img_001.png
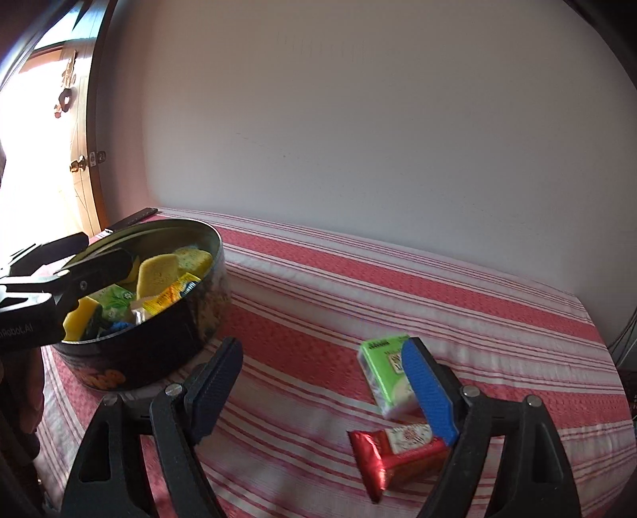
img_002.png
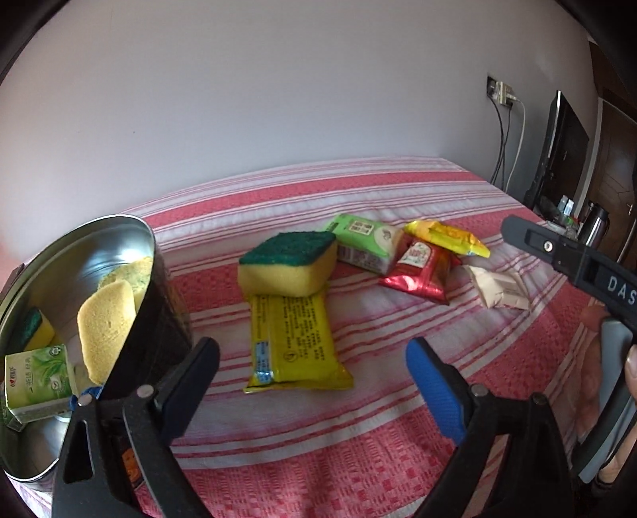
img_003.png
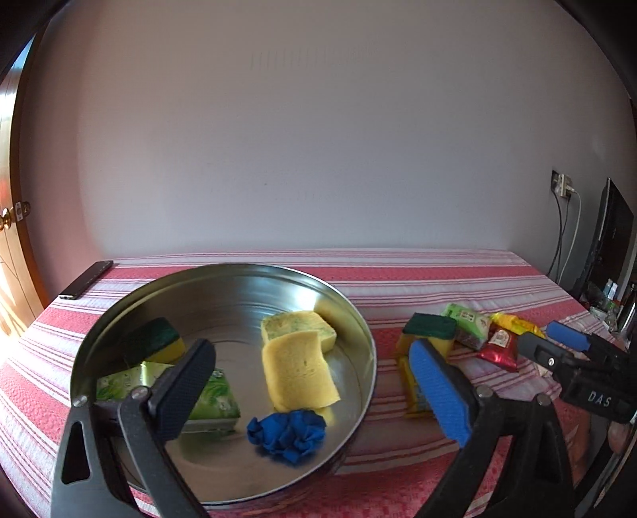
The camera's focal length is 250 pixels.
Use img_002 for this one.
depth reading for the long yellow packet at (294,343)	5 in
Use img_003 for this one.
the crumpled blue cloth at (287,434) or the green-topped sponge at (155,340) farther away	the green-topped sponge
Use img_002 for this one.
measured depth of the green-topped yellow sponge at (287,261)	6 in
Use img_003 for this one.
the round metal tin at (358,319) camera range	8 in
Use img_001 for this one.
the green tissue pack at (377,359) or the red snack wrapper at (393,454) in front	the red snack wrapper
